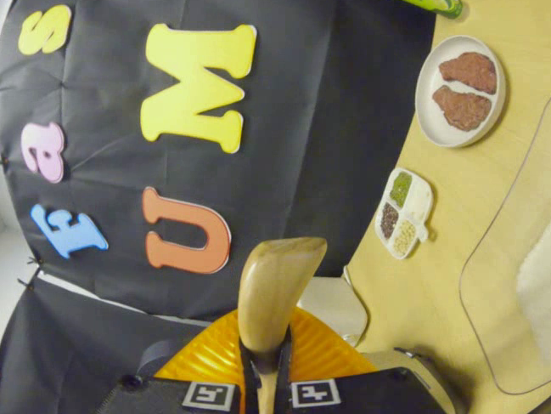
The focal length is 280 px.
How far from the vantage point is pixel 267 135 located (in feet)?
2.16

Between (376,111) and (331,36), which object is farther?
(376,111)

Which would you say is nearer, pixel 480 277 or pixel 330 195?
pixel 480 277

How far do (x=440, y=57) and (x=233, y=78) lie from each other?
18.16 inches

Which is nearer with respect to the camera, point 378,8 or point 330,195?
point 378,8

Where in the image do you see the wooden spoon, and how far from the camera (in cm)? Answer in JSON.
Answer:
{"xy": [271, 303], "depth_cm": 9.6}

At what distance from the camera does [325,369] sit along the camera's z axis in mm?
79

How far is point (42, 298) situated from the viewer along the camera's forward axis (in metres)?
0.89

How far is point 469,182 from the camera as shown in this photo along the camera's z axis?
342 mm

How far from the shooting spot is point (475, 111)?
0.30 metres

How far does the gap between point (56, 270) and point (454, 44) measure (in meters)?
1.65

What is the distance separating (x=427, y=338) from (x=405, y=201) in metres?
0.30

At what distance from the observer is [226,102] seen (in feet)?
2.03

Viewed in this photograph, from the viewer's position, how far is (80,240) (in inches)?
35.09

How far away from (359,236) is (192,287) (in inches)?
23.94

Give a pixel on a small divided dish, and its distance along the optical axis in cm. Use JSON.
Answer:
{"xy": [403, 212], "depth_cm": 50.9}

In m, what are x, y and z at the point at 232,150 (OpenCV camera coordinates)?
(-0.111, -0.163, 0.686)

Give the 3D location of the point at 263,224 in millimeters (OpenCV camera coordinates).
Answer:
(-34, 59, 787)

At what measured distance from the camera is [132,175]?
750 mm
